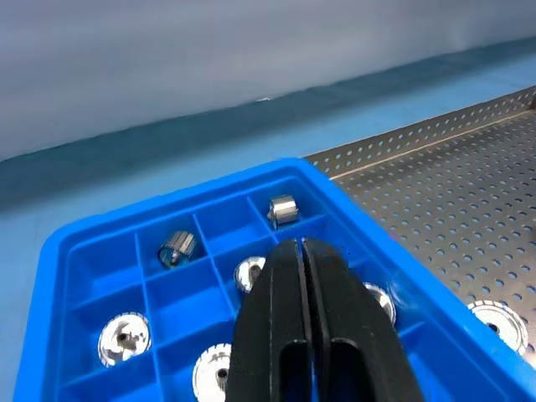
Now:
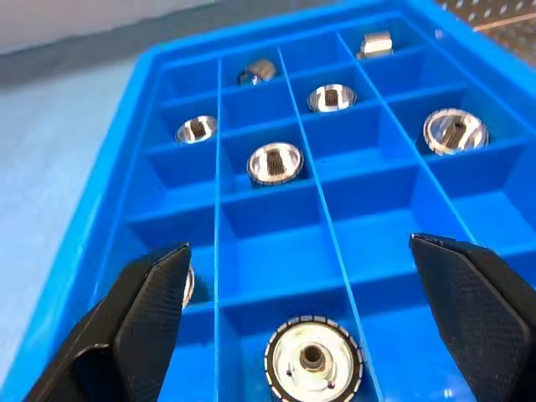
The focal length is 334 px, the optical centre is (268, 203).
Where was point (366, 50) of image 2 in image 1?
[275, 210]
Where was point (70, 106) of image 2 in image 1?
out of view
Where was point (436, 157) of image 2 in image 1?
hidden
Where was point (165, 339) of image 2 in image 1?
on the gripper
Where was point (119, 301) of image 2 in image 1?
on the gripper
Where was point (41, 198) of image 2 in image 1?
out of view
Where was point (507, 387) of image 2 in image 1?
on the gripper
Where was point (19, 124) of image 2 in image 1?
out of view
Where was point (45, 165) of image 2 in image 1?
out of view
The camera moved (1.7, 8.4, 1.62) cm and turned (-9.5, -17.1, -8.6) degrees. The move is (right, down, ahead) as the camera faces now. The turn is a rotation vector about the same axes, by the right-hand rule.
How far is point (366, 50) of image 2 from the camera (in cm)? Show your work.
Same point in image 1: (275, 210)
Lens distortion: small
With the camera's turn undone = (275, 210) rotated by (9.5, 17.1, 8.6) degrees = (382, 162)
Parallax in y = 162 - 50 = 112 px
Pixels from centre = 162 - 203 = -41 px
Depth = (focal length * move down - pixels from centre * move ahead) / parallax = (334 * 8.4 - (-41) * 1.62) / 112 = (2805.6 - (-66.42)) / 112 = 2872.02 / 112 = 25.6 cm
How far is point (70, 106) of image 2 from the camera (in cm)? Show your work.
Same point in image 1: out of view, so can't triangulate
Estimated depth ≈ 38.8 cm
